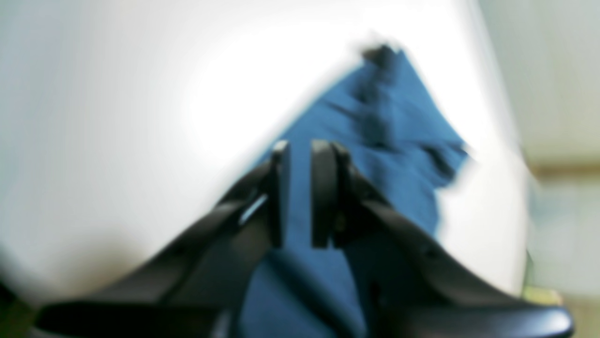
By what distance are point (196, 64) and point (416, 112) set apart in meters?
0.28

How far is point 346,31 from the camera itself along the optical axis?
29.4 cm

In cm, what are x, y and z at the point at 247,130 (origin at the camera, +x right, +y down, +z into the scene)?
(-4.8, -3.4, 21.3)

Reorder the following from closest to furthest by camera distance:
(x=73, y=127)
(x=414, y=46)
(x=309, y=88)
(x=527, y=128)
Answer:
(x=73, y=127)
(x=309, y=88)
(x=414, y=46)
(x=527, y=128)

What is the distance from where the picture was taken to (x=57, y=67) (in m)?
0.15

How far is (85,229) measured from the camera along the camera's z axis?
0.15 meters

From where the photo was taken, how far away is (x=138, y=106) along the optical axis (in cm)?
16.8

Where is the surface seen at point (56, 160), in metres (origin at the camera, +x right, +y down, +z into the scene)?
(-0.141, -0.006, 0.142)

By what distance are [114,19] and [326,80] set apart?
18.1cm

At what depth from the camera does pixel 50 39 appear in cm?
14.5

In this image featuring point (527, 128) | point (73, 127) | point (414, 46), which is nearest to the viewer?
point (73, 127)

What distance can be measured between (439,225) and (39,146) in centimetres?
43.3

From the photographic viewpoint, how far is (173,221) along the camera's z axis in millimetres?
175

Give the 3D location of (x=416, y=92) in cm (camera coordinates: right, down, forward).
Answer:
(15.7, -11.0, 35.6)

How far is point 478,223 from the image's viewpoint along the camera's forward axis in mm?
465

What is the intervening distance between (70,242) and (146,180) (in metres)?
0.05

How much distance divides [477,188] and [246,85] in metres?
0.46

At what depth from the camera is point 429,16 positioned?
1.382 ft

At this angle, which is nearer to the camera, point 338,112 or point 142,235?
point 142,235

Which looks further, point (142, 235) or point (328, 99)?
point (328, 99)

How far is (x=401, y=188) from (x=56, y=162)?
0.32 metres

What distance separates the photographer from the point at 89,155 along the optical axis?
151 millimetres

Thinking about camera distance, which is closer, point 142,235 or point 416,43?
point 142,235
